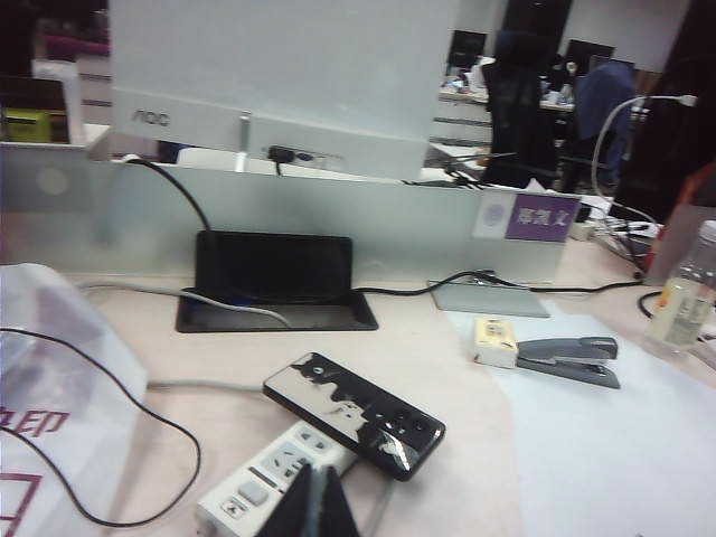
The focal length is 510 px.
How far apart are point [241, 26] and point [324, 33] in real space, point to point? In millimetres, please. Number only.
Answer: 132
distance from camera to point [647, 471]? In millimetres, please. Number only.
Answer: 527
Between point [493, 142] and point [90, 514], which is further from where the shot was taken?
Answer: point [493, 142]
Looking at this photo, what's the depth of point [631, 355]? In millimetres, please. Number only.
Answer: 740
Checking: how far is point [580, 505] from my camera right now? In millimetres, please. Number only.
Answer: 473
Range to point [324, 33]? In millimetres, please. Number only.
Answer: 806
